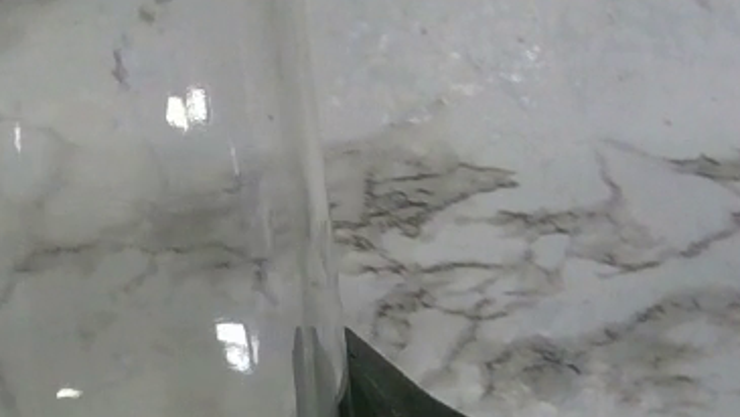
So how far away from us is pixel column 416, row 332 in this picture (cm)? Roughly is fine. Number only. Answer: 25
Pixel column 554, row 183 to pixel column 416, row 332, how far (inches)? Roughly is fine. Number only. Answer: 2
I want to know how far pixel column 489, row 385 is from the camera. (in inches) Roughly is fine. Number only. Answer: 10
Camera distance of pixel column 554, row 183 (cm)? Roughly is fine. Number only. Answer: 25
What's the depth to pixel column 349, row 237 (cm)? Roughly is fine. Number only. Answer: 24
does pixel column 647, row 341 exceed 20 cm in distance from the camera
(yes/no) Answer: Yes.
